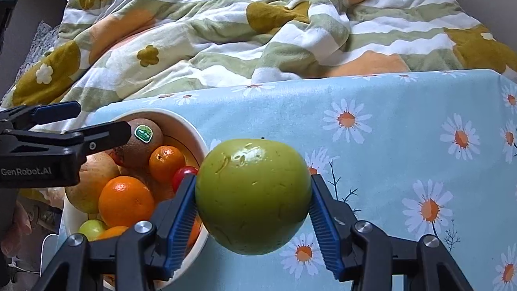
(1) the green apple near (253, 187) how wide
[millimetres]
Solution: 50 millimetres
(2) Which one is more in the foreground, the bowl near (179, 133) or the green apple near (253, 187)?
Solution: The green apple
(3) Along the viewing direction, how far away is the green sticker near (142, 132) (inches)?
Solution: 8.9 inches
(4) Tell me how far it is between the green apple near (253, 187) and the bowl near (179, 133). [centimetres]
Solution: 17.9 centimetres
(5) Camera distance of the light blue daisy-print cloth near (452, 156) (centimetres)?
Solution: 19.2 centimetres
